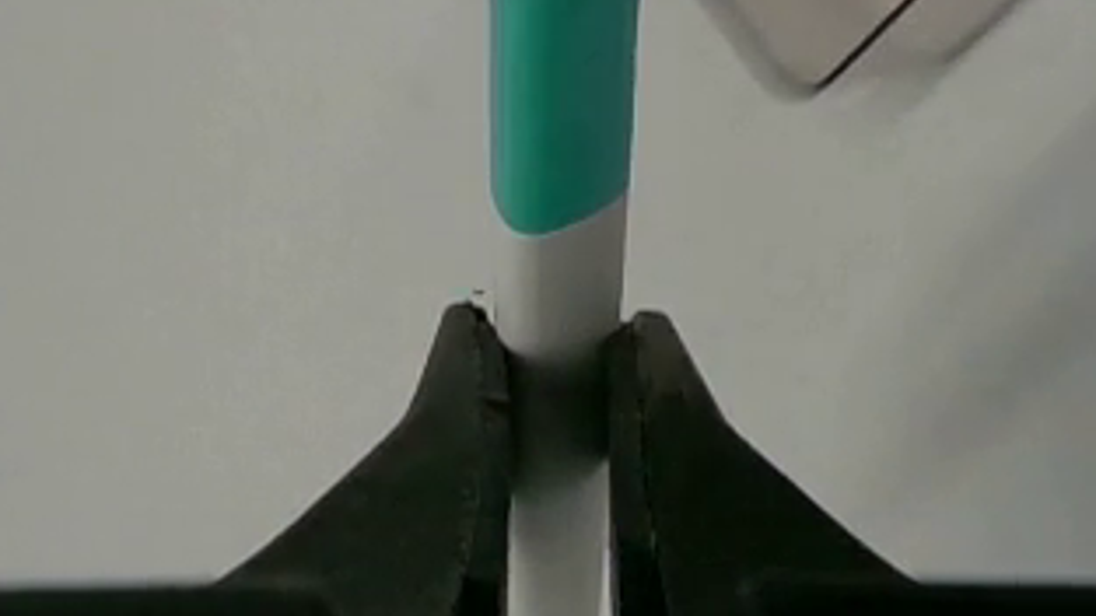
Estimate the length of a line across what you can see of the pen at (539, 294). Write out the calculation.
Real size ≈ 1.2 cm
Edges: (495, 294), (621, 294)
Size in pixels = 621 - 495 = 126 px
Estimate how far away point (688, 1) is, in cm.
35.9
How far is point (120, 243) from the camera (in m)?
0.523
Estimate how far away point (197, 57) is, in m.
0.483
